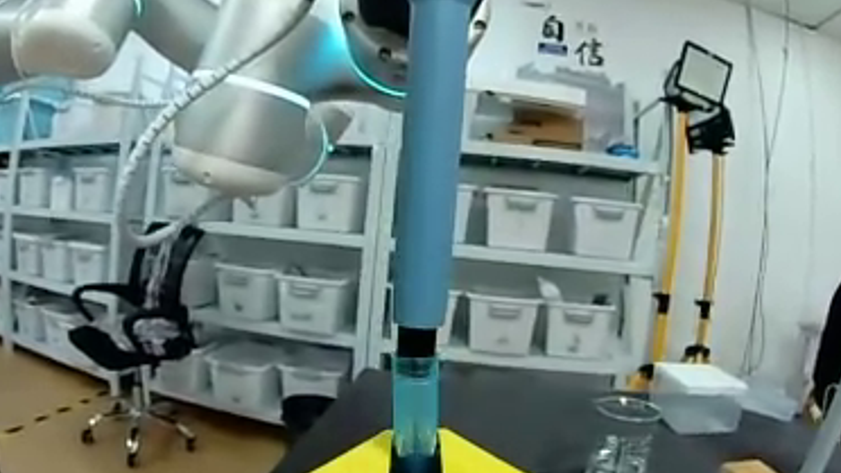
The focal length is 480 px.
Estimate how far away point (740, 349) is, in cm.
217.9
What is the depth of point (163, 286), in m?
1.759
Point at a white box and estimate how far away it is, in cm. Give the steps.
Location: (523, 213)
Endpoints: (488, 216), (549, 222)
Span in the image = sqrt((549 - 488)^2 + (222 - 216)^2) = 61 px
Actual span: about 24.5 cm
Depth = focal length * actual span / span in the image = 480 * 24.5 / 61 = 192.8 cm
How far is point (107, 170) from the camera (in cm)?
211.2
